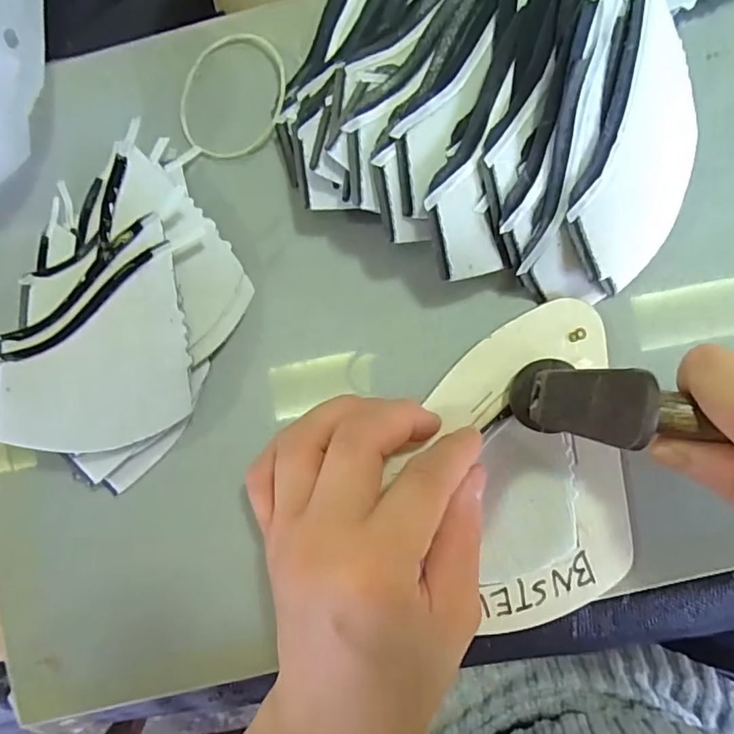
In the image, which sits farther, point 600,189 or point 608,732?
point 608,732

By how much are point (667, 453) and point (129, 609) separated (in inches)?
8.94

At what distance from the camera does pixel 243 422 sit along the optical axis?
23.9 cm

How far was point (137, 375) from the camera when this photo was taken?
216 mm

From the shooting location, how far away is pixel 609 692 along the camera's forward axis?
0.309 metres

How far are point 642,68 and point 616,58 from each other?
0.011 metres

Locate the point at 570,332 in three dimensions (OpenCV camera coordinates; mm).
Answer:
(86, -15, 226)

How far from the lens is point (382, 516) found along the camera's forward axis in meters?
0.176

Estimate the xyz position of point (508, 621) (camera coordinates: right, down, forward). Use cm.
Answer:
(5.9, 10.6, 22.3)

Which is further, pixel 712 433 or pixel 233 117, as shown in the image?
pixel 233 117

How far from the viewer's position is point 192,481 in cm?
23.8

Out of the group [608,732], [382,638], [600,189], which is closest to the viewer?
[382,638]

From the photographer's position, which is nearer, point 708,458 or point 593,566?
point 708,458

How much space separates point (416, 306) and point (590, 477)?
4.03 inches

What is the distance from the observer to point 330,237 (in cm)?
23.7

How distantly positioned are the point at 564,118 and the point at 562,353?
0.090m

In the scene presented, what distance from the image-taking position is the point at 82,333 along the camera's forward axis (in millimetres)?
211

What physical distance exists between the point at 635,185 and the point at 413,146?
0.288 ft

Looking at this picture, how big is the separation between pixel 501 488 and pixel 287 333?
0.114 m

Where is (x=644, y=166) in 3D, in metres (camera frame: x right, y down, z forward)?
(0.106, -0.077, 0.206)

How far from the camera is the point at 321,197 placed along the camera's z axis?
0.725 ft

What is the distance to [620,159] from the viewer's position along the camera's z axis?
19.7 cm

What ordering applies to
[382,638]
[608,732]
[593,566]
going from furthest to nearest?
[608,732] → [593,566] → [382,638]
